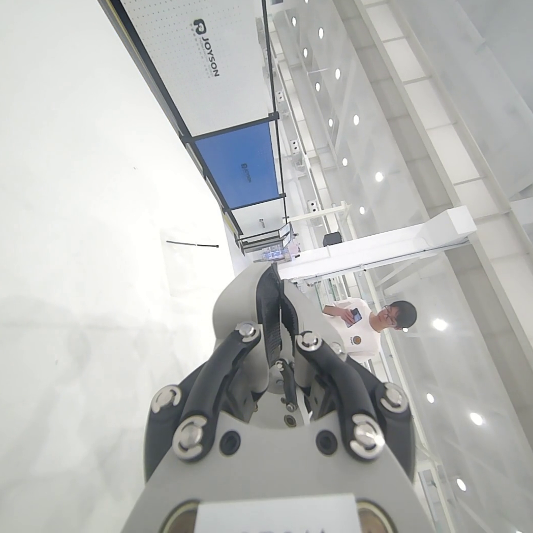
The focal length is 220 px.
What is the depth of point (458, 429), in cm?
356.2
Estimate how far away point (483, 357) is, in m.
3.044
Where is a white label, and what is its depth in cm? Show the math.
Position in the image: (313, 513)
Opposite edges: (197, 513), (356, 513)
Size in the image = 356 − 197 = 159 px
Actual size ≈ 3.5 cm
Depth = focal length × actual size / size in the image = 220 × 3.5 / 159 = 4.8 cm
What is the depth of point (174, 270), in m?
0.321
